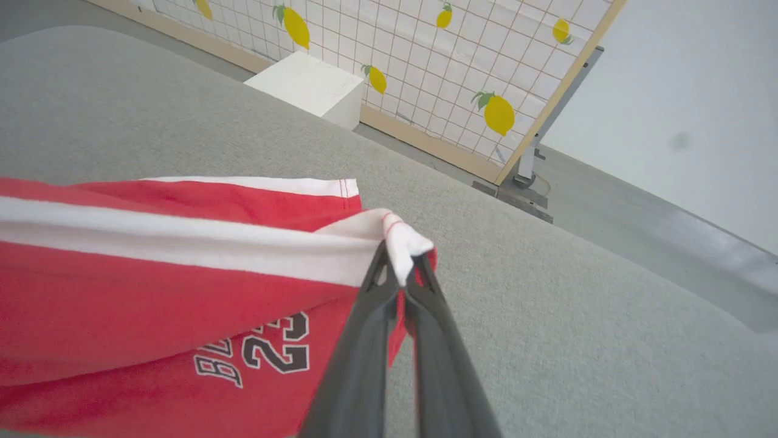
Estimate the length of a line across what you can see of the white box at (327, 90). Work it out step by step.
True size ≈ 25.4 cm
Edge pixels: (270, 65), (360, 105)
Size in the image = sqrt((360 - 270)^2 + (105 - 65)^2) = 98 px
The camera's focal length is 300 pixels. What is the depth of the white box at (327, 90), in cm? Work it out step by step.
Distance from the camera = focal length * true size / size in the image = 300 * 25.4 / 98 = 77.8 cm
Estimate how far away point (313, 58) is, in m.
0.842
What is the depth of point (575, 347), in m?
0.247
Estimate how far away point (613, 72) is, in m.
0.712
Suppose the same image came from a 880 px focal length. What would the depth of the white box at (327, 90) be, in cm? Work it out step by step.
Distance from the camera = focal length * true size / size in the image = 880 * 25.4 / 98 = 228.1 cm
